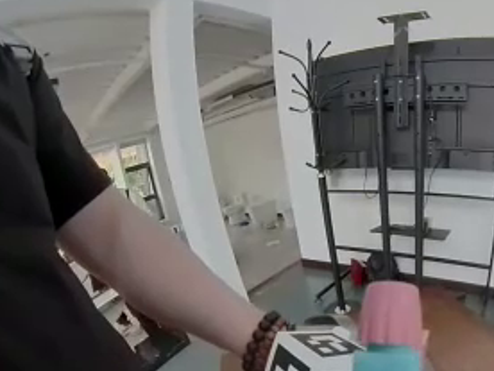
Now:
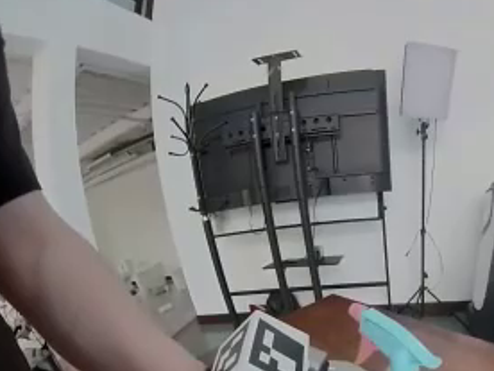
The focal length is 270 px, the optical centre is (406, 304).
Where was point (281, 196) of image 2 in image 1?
[398, 162]
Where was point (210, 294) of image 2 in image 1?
[316, 243]
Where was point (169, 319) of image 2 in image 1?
[275, 255]
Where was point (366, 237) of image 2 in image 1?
[478, 216]
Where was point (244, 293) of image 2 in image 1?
[349, 248]
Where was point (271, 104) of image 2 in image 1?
[396, 67]
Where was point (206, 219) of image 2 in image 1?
[322, 176]
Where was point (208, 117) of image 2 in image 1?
[330, 74]
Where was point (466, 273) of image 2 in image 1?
out of view
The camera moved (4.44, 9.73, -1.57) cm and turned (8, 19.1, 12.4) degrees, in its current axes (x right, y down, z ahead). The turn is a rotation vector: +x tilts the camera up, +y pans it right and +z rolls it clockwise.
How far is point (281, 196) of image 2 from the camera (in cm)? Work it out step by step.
Same point in image 1: (398, 162)
Lens distortion: too large to triangulate
Depth ≈ 133.4 cm
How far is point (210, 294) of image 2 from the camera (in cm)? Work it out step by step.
Same point in image 1: (316, 243)
Lens distortion: too large to triangulate
Depth ≈ 191.9 cm
